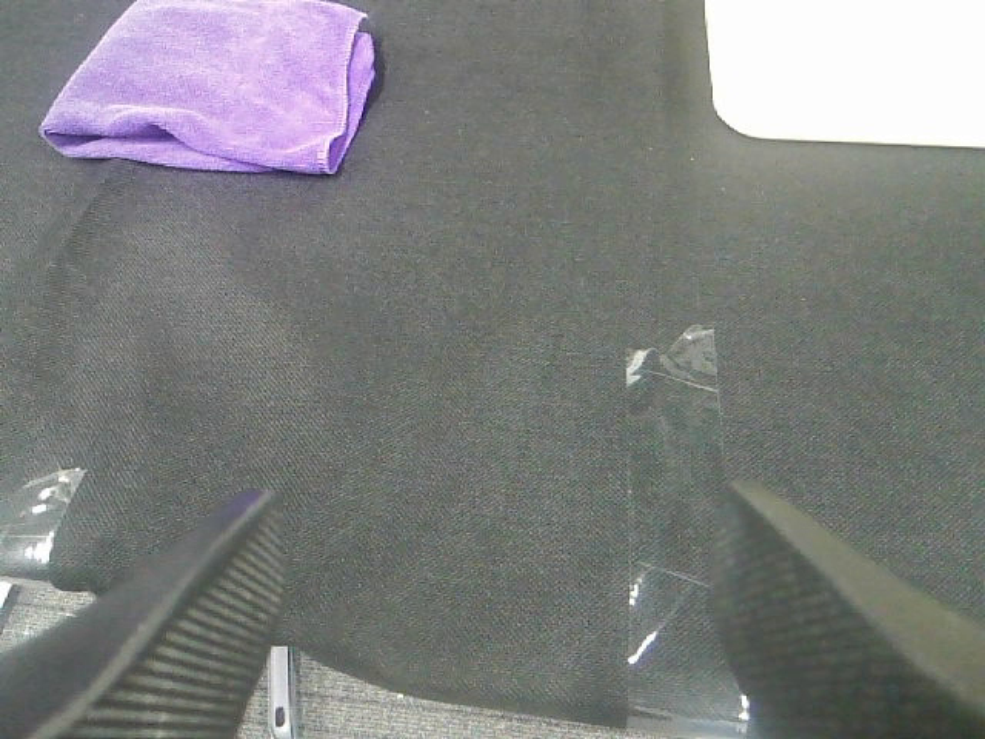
Operator question: how far should I jog the arm left/right and up/down to center on the towel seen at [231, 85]?
0.15 m left / 0.05 m up
What's the remaining forward stroke to the towel?
About 0.41 m
